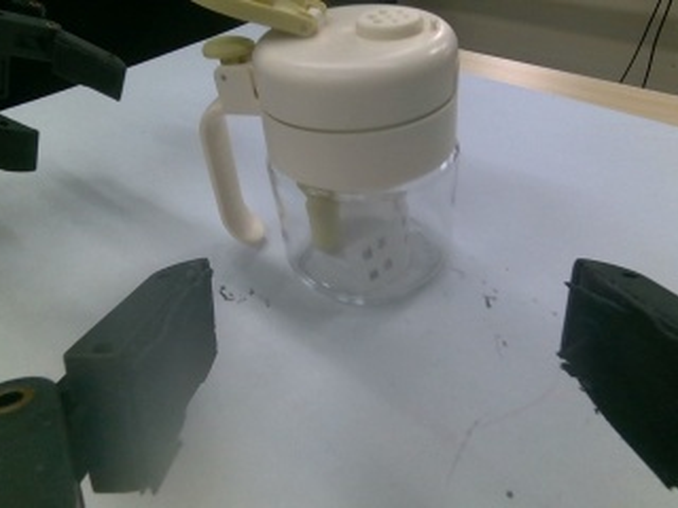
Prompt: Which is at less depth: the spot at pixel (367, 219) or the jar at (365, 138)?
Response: jar at (365, 138)

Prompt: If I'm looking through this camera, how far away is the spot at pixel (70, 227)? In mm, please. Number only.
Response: 291

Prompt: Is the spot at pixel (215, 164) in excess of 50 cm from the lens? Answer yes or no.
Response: No

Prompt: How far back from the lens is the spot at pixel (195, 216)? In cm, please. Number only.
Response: 28.7

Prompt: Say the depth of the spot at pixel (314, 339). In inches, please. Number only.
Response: 8.3

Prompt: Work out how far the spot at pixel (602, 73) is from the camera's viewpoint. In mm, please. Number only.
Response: 1320

